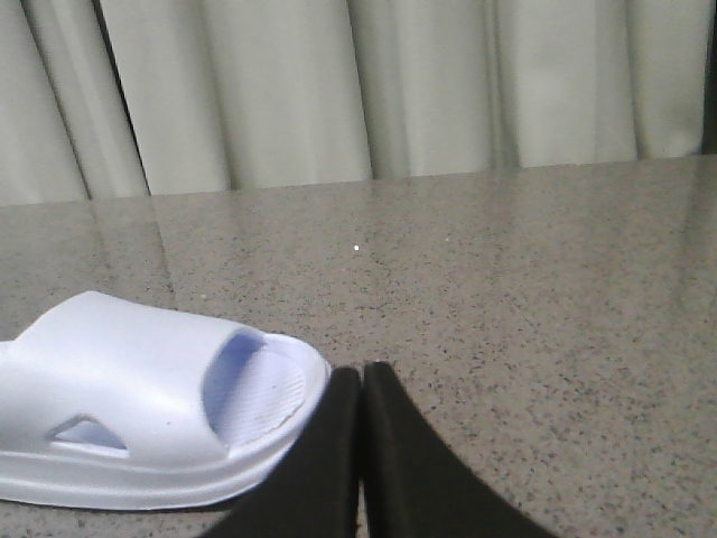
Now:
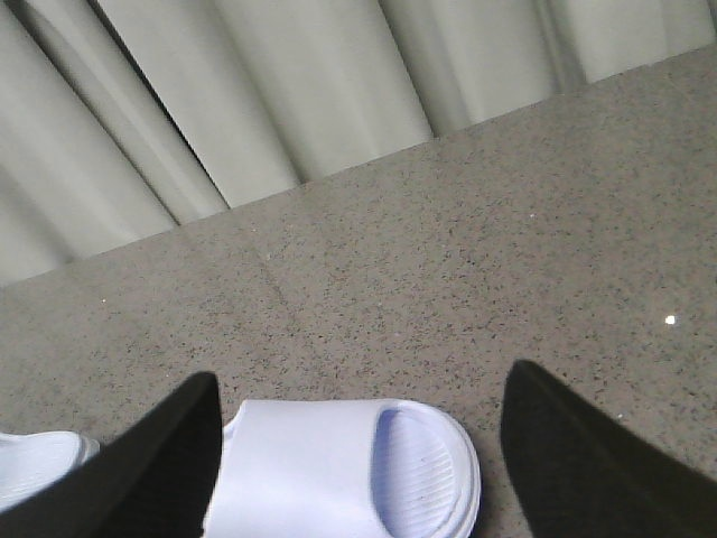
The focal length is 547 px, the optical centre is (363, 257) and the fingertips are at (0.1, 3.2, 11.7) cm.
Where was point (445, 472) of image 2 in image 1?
[294, 394]
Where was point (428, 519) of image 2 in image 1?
[260, 432]
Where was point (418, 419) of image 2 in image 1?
[282, 353]
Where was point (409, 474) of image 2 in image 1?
[253, 399]
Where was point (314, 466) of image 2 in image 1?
[144, 354]
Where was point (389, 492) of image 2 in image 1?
[226, 409]
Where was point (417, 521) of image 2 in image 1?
[247, 432]
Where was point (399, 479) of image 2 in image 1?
[241, 403]
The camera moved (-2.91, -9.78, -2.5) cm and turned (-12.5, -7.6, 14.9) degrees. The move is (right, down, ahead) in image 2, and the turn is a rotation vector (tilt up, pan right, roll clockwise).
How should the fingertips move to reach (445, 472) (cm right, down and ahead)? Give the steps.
In image 1: (294, 394)
Lens distortion: small
Corrected for the turn = (294, 394) rotated by (12.5, 7.6, -14.9) degrees = (388, 276)
Disparity in y = 276 - 472 = -196 px
Pixels from centre = 276 - 257 = 19 px
Depth = (focal length * move down - pixels from centre * move ahead) / disparity = (547 * (-9.78) - 19 * (-2.5)) / (-196) = (-5349.66 - (-47.5)) / (-196) = -5302.16 / (-196) = 27.1 cm
Right of the camera = (x - centre x) * depth / focal length = (445 - 363) * 27.1 / 547 = 4.1 cm
Down from the camera = (y - centre y) * depth / focal length = (472 - 257) * 27.1 / 547 = 10.7 cm
Offset = (right, down, depth) - fingertips = (4.1, 10.7, 27.1) - (0.1, 3.2, 11.7) = (4.0, 7.5, 15.4) cm
Between the fingers? no
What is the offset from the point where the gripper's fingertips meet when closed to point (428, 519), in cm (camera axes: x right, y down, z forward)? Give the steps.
In image 1: (260, 432)
Lens distortion: small
Corrected for the turn = (260, 432) rotated by (12.5, 7.6, -14.9) degrees = (367, 317)
Disparity in y = 317 - 519 = -202 px
Pixels from centre = 317 - 257 = 60 px
Depth = (focal length * move down - pixels from centre * move ahead) / disparity = (547 * (-9.78) - 60 * (-2.5)) / (-202) = (-5349.66 - (-150)) / (-202) = -5199.66 / (-202) = 25.7 cm
Right of the camera = (x - centre x) * depth / focal length = (428 - 363) * 25.7 / 547 = 3.1 cm
Down from the camera = (y - centre y) * depth / focal length = (519 - 257) * 25.7 / 547 = 12.3 cm
Offset = (right, down, depth) - fingertips = (3.1, 12.3, 25.7) - (0.1, 3.2, 11.7) = (3.0, 9.1, 14.0) cm
Between the fingers? no
